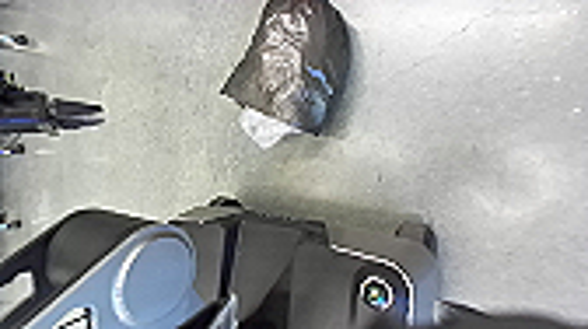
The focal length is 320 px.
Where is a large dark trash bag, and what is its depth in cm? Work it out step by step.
Pixel: (285, 82)
Edge pixels: (254, 38), (341, 83)
Apparent span = sqrt((341 - 254)^2 + (83 - 38)^2) = 98 px
Real span: about 23.6 cm
Depth = focal length * real span / apparent span = 320 * 23.6 / 98 = 77.1 cm
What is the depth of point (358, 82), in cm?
82.4
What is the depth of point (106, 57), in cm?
145.5
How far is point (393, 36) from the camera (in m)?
0.78
